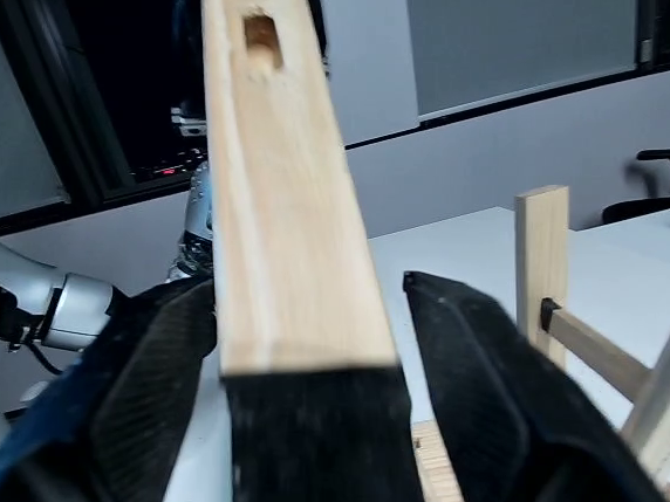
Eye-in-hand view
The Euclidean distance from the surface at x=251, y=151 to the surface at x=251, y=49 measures 0.036 metres.
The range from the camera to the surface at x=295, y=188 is 0.097 metres.
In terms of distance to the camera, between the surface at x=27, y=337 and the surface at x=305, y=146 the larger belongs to the surface at x=27, y=337.
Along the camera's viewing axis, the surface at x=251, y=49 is 0.111 metres out.
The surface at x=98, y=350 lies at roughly 0.063 metres from the camera.
